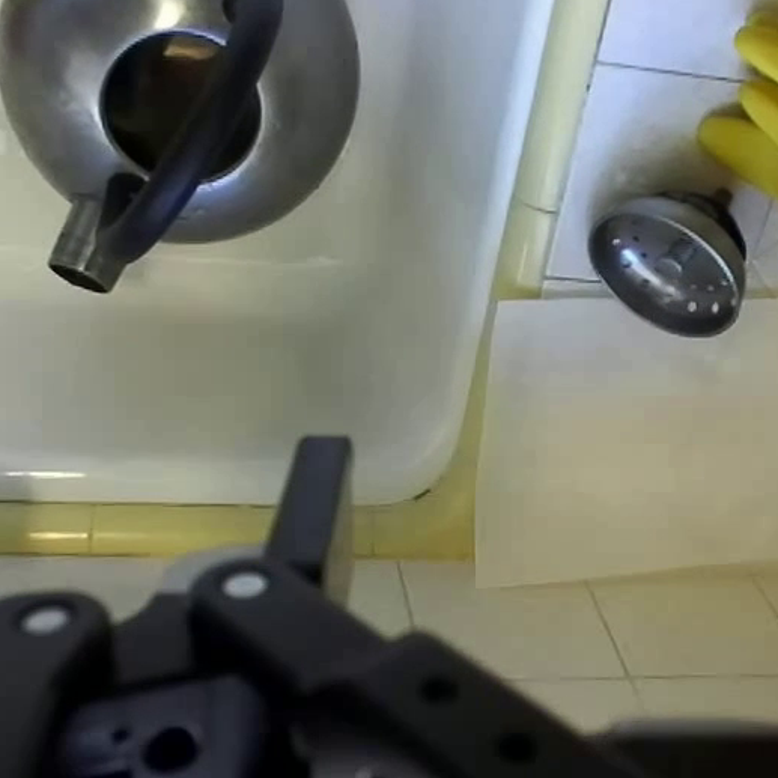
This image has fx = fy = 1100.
Operator: Pulling the kettle to centre it in the picture: is the trailing edge its left or right side?
(A) right
(B) left
Robot: (B)
Operator: Suppose the kettle and the metal sink strainer swapped positions. From the camera's view, which side of the kettle would the metal sink strainer sit on, left or right?
(A) left
(B) right
Robot: (A)
